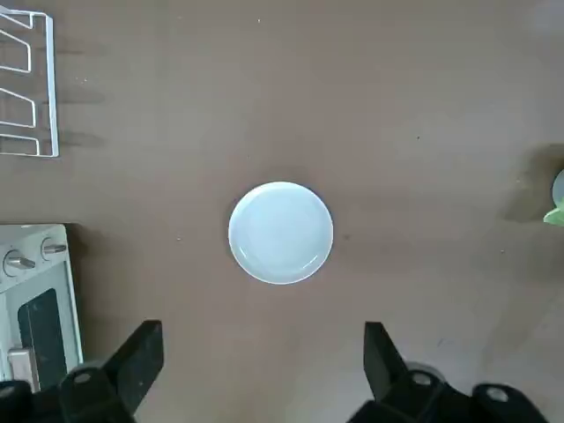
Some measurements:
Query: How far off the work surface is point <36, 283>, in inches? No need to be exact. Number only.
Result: 4
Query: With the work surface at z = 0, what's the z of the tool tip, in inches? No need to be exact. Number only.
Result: 18
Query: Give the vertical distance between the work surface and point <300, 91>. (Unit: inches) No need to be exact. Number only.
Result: 0
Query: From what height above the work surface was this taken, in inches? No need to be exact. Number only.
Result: 24
